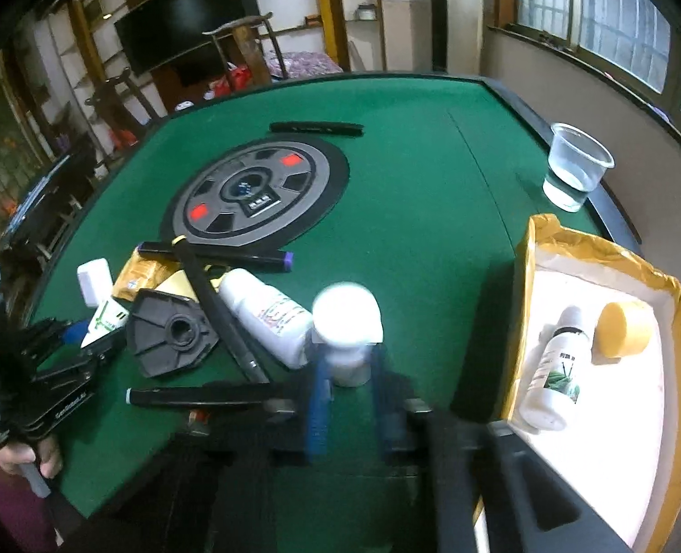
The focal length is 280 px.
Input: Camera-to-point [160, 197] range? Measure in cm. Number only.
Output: 31.4
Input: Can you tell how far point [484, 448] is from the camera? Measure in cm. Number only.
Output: 6.0
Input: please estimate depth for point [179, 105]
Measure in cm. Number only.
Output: 167.0
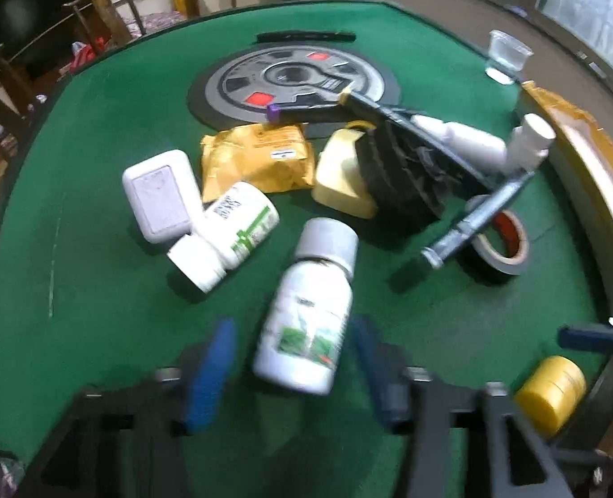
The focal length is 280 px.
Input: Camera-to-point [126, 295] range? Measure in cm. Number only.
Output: 13.8
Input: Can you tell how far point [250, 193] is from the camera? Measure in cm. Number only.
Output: 13.4
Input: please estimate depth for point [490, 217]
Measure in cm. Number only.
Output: 13.6
